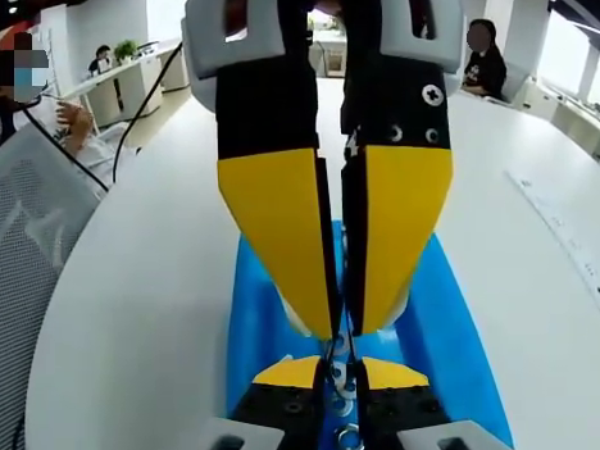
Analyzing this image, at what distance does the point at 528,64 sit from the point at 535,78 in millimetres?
921

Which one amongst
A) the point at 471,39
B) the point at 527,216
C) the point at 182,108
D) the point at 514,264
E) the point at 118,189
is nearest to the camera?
the point at 514,264

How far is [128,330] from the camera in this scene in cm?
16.7

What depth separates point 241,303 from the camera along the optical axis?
137 millimetres

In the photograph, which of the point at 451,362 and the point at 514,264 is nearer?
the point at 451,362

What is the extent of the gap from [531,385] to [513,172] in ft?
1.102

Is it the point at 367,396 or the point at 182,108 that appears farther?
the point at 182,108

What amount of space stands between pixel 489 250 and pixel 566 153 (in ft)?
1.927

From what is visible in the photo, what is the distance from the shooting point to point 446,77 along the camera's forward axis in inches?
2.10

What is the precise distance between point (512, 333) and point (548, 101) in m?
3.148

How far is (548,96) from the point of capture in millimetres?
1683

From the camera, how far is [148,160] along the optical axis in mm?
352

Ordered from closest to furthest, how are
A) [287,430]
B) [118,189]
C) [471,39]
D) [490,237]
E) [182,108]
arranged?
[287,430]
[490,237]
[118,189]
[182,108]
[471,39]

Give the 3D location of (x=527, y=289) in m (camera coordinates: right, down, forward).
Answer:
(0.202, 0.057, 0.175)

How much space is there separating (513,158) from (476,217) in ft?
0.789

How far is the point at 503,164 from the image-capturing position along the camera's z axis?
1.108 feet

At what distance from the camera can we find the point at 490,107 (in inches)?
23.75

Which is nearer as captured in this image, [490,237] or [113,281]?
[113,281]

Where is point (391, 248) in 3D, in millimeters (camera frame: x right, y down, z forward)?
(20, 5, 58)

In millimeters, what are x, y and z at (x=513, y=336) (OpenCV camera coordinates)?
(160, 86, 147)

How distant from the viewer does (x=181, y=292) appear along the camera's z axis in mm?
192

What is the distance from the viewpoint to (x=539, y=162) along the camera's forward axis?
36.0cm

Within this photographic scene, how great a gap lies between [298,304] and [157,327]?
0.527 ft
